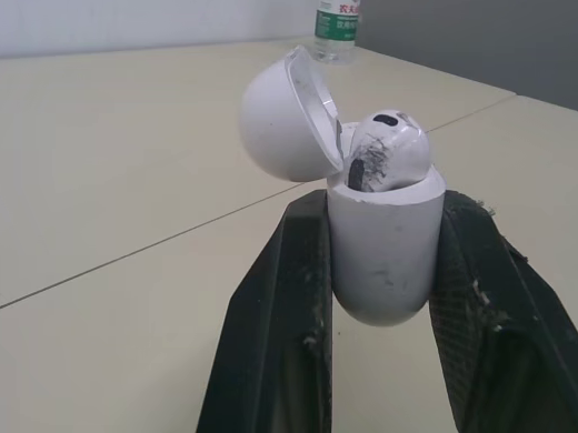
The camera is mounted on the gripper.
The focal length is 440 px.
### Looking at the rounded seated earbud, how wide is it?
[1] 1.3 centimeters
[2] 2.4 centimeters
1

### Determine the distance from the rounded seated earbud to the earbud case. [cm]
1.8 centimeters

